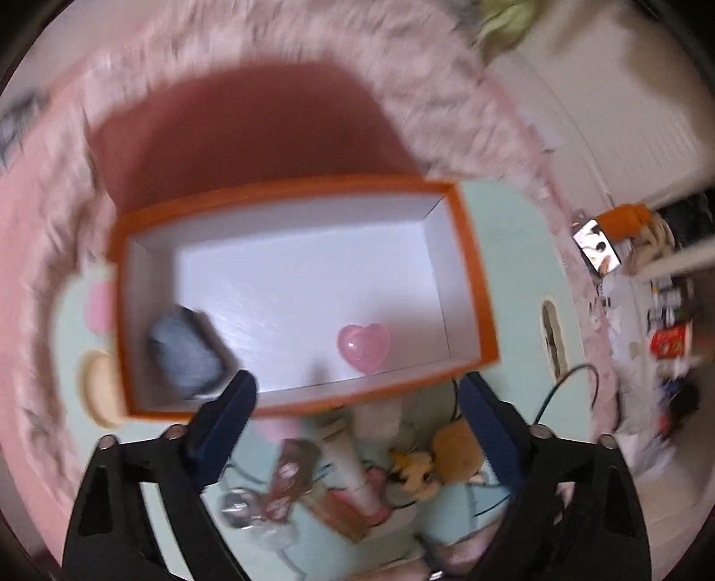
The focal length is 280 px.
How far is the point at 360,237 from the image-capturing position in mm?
206

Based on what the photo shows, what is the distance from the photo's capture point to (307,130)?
7.95 inches

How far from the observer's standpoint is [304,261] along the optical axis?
201 millimetres

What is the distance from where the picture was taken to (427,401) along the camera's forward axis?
0.202 meters

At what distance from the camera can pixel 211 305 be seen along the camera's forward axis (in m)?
0.192

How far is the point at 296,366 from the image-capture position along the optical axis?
189mm

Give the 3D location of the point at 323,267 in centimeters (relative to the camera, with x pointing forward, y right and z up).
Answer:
(20.1, -2.4, 2.5)

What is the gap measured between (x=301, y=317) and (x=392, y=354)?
7.1cm

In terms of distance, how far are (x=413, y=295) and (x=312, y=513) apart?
0.643ft

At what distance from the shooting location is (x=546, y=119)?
1.253 feet

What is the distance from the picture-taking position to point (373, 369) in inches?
7.40

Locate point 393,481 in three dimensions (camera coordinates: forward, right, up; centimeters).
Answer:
(18.5, 3.0, -14.5)

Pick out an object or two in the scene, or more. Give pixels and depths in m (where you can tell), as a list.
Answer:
- orange box (473,267)
- pink heart (364,346): 0.186 m

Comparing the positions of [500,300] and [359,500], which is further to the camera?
[500,300]

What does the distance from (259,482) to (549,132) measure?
2.333ft
